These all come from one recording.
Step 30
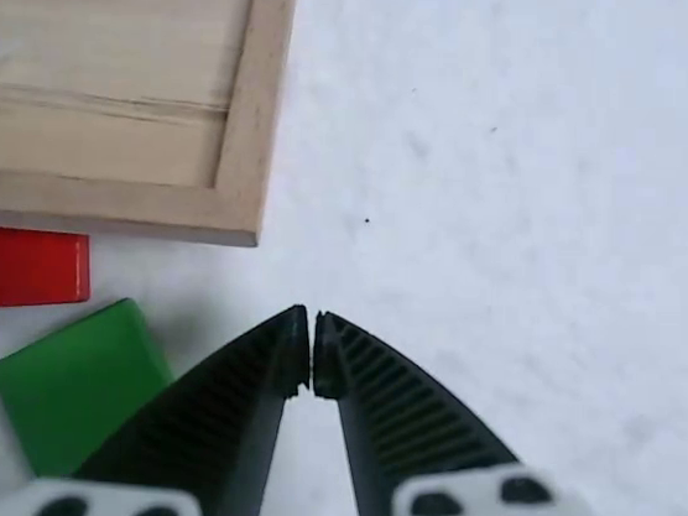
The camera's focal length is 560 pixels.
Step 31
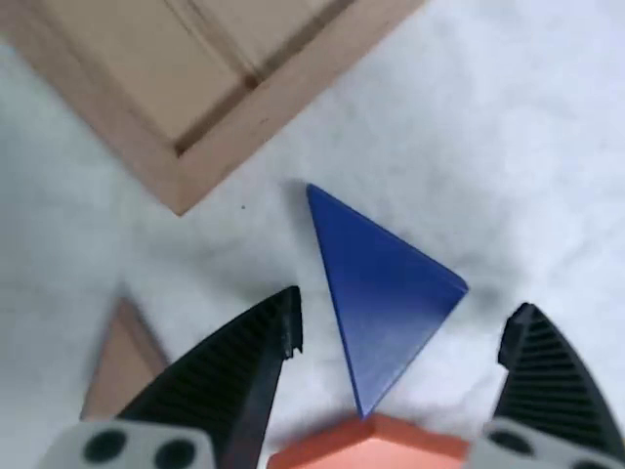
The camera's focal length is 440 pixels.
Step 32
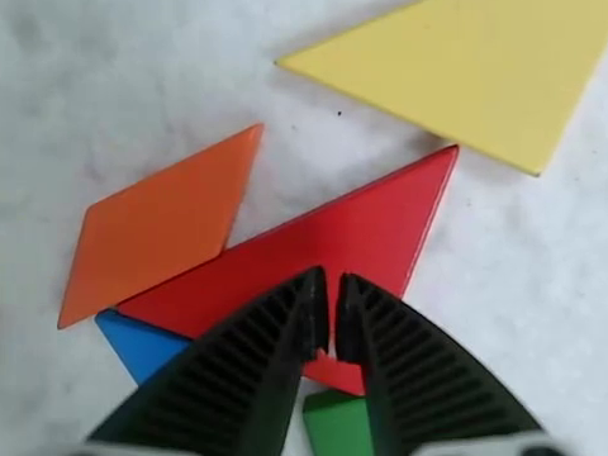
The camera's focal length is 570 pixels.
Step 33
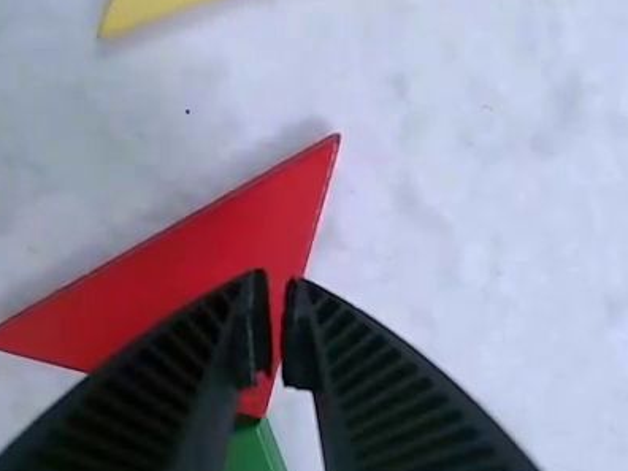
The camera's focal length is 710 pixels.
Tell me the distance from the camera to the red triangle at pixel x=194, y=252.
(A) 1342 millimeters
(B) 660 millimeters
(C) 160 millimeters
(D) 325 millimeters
(C) 160 millimeters
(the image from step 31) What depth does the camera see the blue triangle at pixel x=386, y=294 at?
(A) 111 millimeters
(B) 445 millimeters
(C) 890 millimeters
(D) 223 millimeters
(A) 111 millimeters
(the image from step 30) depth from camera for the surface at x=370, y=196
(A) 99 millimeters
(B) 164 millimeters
(B) 164 millimeters
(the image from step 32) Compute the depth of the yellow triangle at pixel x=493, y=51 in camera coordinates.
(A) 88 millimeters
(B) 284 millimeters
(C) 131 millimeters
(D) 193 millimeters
(C) 131 millimeters
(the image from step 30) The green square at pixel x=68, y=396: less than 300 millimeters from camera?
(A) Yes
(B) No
(A) Yes
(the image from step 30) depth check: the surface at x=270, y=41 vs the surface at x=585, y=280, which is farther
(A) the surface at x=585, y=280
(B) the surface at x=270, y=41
(A) the surface at x=585, y=280
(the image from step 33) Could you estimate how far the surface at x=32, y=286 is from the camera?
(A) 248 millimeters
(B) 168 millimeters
(B) 168 millimeters
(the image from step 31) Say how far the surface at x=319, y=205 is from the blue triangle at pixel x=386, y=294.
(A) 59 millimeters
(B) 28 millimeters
(B) 28 millimeters
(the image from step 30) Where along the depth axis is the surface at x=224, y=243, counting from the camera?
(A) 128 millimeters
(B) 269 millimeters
(A) 128 millimeters
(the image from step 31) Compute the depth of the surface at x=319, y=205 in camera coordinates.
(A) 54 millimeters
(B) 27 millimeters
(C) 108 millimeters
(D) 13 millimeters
(C) 108 millimeters
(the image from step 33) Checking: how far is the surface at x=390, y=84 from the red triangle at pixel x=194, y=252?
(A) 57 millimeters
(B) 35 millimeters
(A) 57 millimeters
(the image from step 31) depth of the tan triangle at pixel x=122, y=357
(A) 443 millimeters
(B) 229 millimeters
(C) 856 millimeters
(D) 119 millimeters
(D) 119 millimeters
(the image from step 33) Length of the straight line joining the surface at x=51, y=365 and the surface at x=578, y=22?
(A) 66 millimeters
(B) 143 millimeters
(B) 143 millimeters
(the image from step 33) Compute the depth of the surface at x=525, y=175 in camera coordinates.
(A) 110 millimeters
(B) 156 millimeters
(B) 156 millimeters
